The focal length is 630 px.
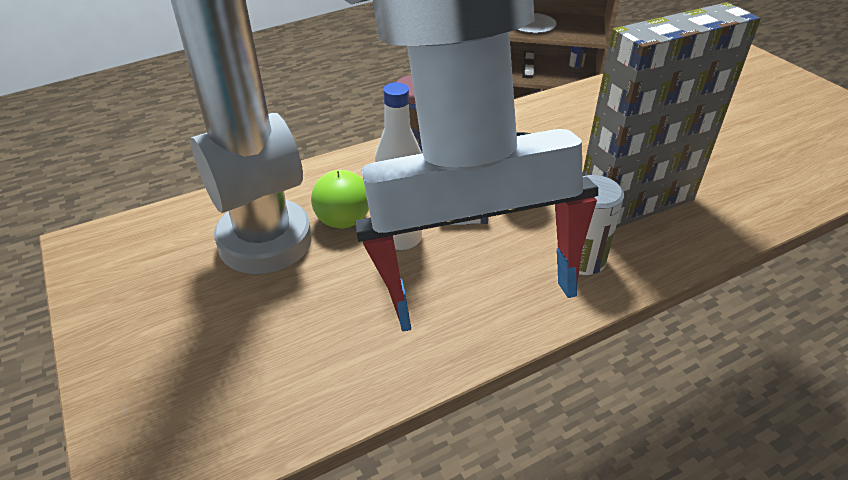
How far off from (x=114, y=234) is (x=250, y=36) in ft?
1.297

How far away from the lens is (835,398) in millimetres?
1790

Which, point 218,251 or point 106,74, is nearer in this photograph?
point 218,251

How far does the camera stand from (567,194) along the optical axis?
0.336 m

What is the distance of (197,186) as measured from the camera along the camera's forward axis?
2529 mm

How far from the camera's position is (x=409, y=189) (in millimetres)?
321

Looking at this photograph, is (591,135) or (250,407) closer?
(250,407)

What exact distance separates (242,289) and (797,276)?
2016 mm

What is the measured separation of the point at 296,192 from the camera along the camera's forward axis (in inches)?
38.19

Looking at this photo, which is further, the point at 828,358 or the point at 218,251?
the point at 828,358

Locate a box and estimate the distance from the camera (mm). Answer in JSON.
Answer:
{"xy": [666, 104], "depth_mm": 787}

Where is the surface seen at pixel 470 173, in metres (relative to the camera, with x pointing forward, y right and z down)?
(0.322, 0.024, -0.034)

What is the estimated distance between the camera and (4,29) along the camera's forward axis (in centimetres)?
292.7

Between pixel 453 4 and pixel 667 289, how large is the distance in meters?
0.652

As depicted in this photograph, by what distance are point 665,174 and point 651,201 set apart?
0.149 ft

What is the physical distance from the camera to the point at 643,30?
73.9 centimetres

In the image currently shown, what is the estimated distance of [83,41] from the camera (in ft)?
10.315

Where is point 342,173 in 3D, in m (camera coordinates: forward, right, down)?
(0.877, -0.113, -0.093)
